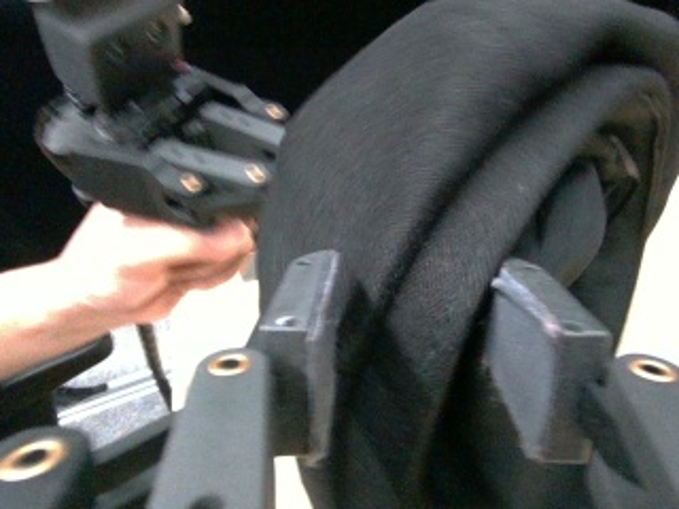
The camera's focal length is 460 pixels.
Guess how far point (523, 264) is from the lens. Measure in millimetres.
92 mm or so.
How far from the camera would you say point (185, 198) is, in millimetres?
I'd say 176 mm.
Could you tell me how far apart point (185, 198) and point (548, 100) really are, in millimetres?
Around 129 mm, point to point.
